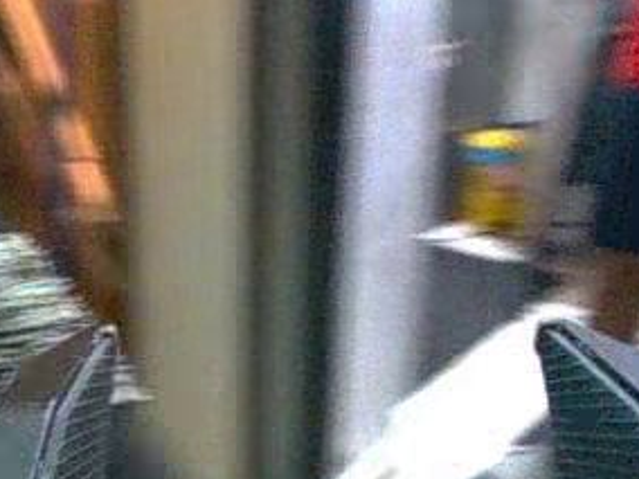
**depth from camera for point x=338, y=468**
115.5 centimeters, roughly.

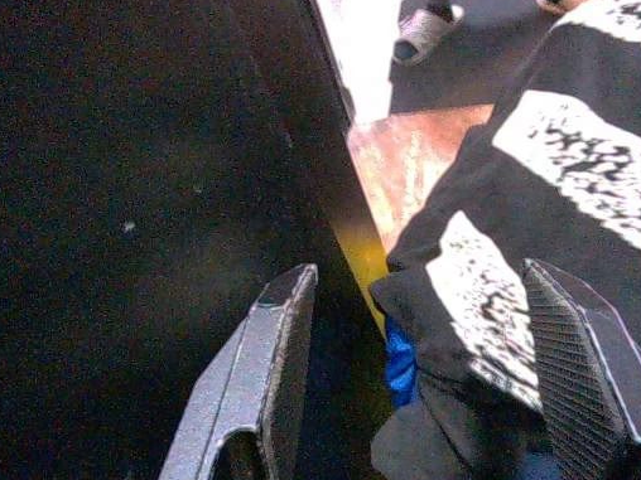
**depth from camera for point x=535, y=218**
20.6 centimeters, roughly.

